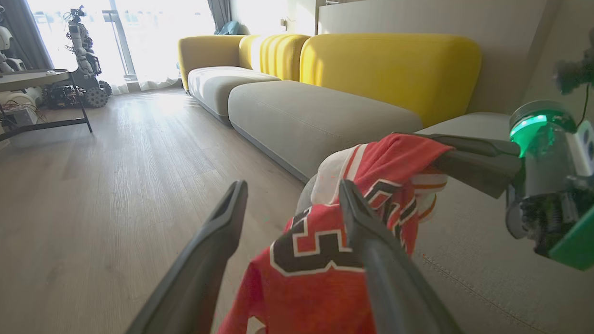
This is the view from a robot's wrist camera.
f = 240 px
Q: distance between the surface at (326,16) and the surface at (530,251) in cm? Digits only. 215.0
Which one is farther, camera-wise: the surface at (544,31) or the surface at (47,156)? surface at (47,156)
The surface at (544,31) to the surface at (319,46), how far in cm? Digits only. 122.4
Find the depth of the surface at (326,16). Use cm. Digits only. 195.5
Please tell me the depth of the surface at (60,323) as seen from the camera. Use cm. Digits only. 60.5
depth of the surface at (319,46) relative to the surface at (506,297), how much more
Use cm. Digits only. 133.6
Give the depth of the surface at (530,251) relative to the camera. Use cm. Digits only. 35.7
